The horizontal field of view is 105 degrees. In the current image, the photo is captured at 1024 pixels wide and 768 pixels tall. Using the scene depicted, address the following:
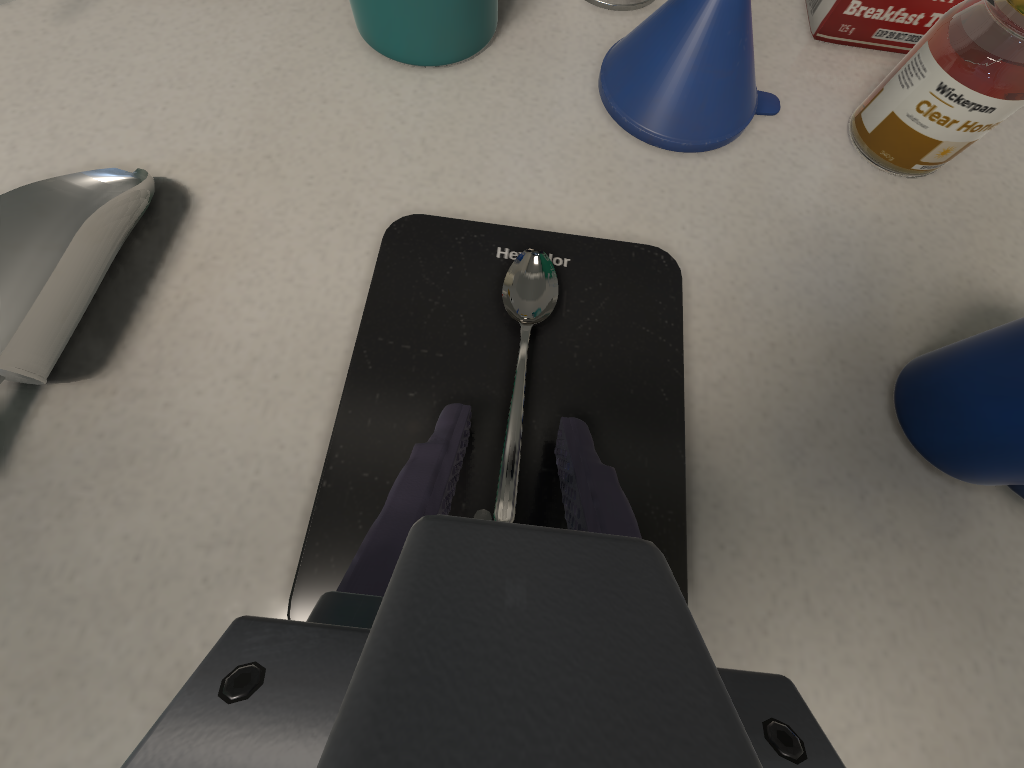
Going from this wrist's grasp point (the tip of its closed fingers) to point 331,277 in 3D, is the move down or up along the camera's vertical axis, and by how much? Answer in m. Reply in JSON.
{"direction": "up", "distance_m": 0.081}

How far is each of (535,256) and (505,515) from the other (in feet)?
0.434

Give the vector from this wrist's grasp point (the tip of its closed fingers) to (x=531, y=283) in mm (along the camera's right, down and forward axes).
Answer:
(10, -73, 43)

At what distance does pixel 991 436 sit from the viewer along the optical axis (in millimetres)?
180

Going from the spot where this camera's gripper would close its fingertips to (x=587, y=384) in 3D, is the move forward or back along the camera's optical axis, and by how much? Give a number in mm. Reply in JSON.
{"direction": "forward", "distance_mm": 31}

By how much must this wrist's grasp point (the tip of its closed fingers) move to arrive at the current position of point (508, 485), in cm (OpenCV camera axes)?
(-0.2, 2.7, 1.1)

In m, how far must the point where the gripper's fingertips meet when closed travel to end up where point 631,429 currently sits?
0.063

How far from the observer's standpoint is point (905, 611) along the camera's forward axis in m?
0.192

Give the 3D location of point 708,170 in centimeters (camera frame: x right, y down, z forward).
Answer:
(13.4, -14.6, 26.8)

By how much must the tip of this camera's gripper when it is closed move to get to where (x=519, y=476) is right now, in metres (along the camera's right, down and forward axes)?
(0.003, 0.024, 0.015)

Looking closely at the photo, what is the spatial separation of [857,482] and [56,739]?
0.383 m

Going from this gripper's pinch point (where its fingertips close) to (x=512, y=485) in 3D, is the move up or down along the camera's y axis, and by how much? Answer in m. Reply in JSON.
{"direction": "down", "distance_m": 0.027}

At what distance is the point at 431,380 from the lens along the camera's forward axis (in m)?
0.194

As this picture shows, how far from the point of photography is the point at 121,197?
0.199 metres

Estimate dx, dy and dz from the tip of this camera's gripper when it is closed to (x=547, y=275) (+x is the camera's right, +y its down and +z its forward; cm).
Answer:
(1.8, -7.6, 4.1)

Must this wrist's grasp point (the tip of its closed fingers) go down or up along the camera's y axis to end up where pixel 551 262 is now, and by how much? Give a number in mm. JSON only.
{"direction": "up", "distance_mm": 83}

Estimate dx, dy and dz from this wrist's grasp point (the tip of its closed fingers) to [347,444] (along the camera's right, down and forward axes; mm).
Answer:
(-77, 9, 15)

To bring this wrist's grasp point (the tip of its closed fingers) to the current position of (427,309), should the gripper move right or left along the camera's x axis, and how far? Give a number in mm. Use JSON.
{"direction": "left", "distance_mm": 45}

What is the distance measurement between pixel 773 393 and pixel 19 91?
50.8 cm

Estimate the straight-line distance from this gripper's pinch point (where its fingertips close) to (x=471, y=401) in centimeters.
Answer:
3.4
